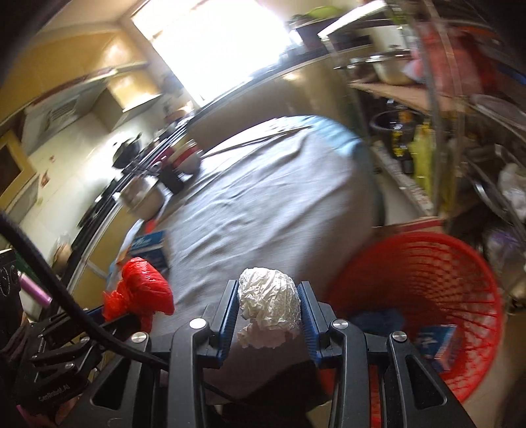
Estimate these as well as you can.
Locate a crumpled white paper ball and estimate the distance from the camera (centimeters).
column 269, row 301, 9.8 cm

